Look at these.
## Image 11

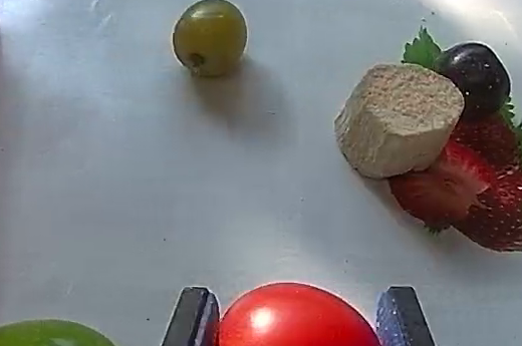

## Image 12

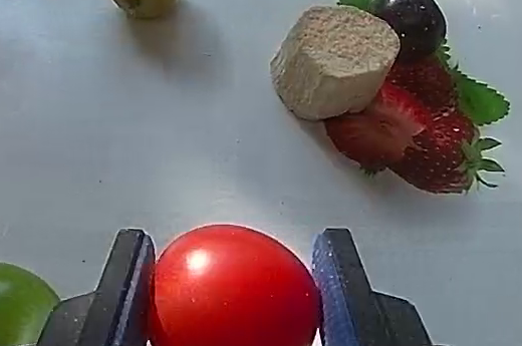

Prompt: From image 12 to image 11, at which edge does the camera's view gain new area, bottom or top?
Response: top

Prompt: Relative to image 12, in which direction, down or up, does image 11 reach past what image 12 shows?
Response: up

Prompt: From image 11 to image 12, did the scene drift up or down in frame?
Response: up

